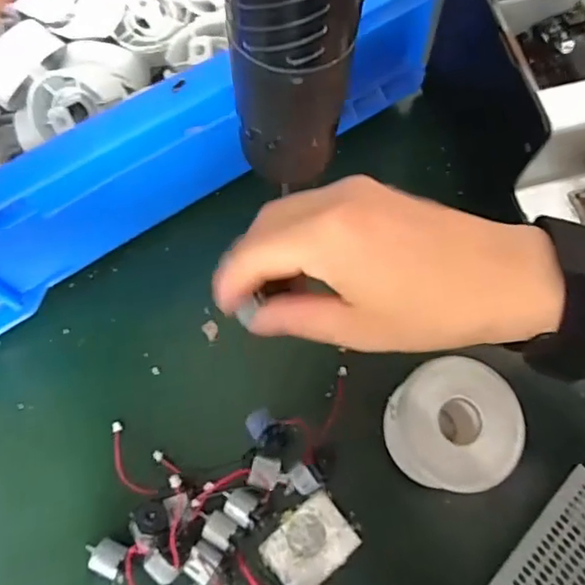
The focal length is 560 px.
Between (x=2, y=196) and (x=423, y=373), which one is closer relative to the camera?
(x=2, y=196)

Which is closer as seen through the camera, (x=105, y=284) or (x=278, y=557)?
(x=278, y=557)

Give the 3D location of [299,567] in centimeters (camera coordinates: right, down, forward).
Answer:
(0.5, 14.8, 34.7)

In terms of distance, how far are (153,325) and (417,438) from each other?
18.4 cm

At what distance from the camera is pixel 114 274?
39.3cm

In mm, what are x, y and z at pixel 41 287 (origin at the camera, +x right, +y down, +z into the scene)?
(-156, -7, 365)

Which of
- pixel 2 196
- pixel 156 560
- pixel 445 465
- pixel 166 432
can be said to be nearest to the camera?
pixel 2 196

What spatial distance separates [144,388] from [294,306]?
0.18 meters

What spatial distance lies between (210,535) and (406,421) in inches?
4.95

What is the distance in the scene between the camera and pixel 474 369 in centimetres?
30.8

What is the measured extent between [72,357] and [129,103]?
0.18 meters

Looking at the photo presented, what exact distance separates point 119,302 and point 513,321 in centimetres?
27.2

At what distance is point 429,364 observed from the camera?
0.31 metres

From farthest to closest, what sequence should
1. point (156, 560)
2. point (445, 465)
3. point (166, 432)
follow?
point (166, 432)
point (156, 560)
point (445, 465)

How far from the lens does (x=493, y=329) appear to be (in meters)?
0.20

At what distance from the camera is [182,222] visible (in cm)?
39.6

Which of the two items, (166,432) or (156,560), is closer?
(156,560)

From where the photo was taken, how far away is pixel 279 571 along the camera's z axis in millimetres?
347

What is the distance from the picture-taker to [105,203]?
385 millimetres

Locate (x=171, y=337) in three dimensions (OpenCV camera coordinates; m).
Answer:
(-0.078, 0.025, 0.384)

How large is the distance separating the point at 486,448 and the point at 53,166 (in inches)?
10.02

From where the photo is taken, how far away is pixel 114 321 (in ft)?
1.27

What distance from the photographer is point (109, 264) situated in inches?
15.51
